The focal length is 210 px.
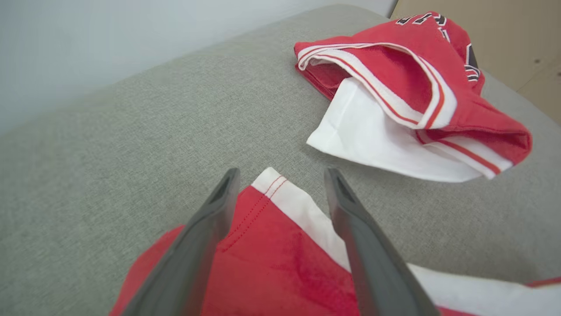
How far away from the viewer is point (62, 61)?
0.837 ft

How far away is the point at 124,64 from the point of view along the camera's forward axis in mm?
291

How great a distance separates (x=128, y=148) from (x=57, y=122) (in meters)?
0.09

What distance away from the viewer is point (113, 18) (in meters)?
0.27

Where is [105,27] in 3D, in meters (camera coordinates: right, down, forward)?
(-0.240, -0.190, 0.269)

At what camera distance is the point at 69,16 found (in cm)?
23.3

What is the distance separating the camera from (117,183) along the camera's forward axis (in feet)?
0.45

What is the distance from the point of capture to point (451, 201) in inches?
6.94

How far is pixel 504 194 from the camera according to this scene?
204 millimetres

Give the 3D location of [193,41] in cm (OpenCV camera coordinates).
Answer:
(-14.1, -19.9, 32.7)

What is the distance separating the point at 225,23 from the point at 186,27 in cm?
6.6

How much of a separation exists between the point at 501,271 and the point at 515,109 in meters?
0.28

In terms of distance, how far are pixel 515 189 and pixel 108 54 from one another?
53.8 centimetres

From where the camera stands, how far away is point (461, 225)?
169 millimetres

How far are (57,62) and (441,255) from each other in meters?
0.47

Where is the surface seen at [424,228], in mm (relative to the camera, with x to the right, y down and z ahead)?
(106, 45, 154)

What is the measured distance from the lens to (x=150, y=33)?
31.3 cm
